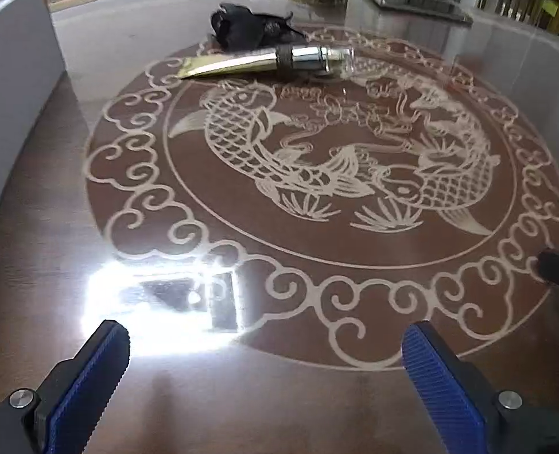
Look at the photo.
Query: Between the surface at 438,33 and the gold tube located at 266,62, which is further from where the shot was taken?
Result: the surface at 438,33
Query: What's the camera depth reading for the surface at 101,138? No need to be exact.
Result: roughly 0.22 metres
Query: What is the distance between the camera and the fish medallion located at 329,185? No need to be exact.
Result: roughly 0.21 metres
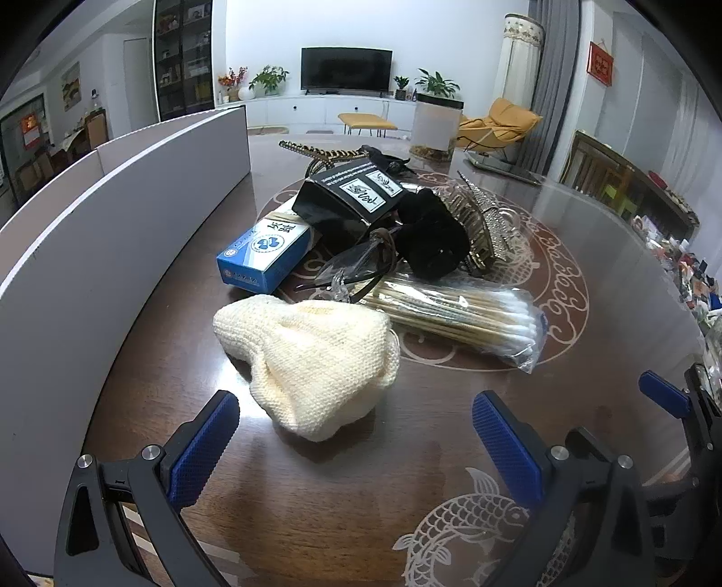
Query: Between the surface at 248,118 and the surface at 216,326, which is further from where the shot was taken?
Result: the surface at 248,118
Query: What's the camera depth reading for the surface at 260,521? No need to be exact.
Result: roughly 0.10 metres
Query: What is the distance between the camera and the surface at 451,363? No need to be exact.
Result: roughly 0.17 metres
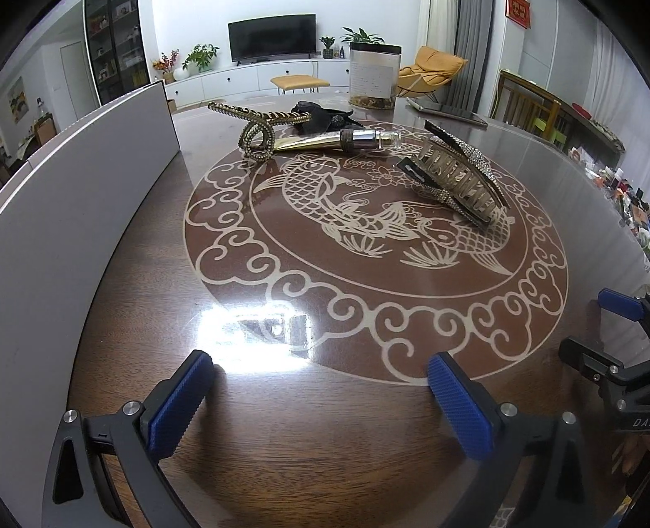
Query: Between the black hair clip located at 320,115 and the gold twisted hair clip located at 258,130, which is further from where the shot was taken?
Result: the black hair clip
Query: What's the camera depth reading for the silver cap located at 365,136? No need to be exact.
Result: roughly 0.24 metres
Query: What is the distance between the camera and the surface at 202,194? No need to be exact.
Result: roughly 0.21 metres
